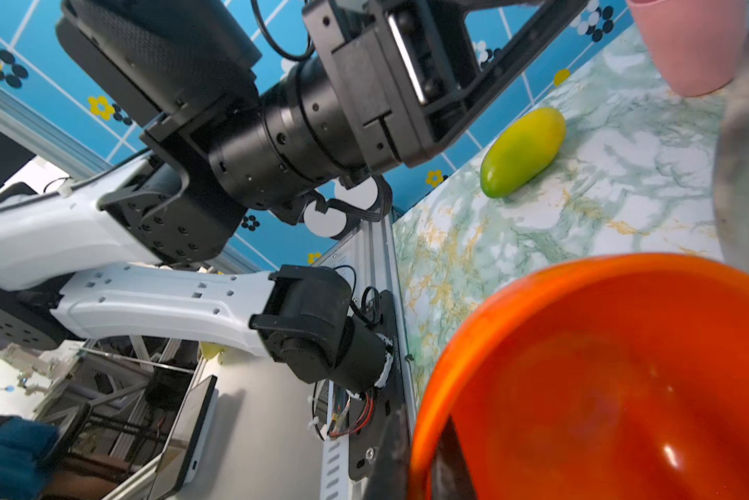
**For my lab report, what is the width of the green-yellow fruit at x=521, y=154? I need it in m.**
Best guess: 0.059 m.

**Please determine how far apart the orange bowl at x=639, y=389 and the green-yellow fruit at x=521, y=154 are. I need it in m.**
0.317 m

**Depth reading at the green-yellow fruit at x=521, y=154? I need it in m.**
It's about 0.397 m away.

